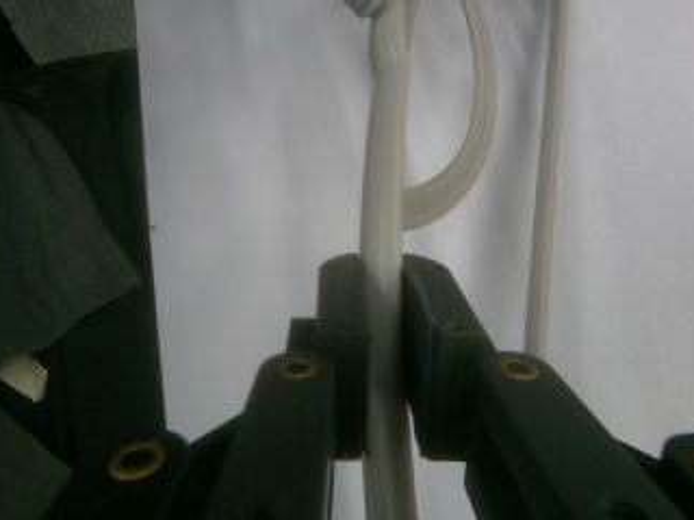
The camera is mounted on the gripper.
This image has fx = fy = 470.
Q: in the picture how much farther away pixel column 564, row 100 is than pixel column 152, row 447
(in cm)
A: Pixel column 564, row 100 is 16.8 centimetres farther back.
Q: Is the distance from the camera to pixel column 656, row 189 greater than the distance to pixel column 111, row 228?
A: no
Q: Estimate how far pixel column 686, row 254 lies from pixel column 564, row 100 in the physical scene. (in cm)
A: The distance is about 8.8 centimetres.
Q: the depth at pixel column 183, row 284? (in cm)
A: Close to 21.4 centimetres.
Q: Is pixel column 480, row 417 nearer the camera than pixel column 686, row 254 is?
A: yes
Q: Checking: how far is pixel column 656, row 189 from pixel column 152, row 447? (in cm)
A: They're about 23.2 centimetres apart.
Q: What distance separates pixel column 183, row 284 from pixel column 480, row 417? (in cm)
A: Around 17.5 centimetres.
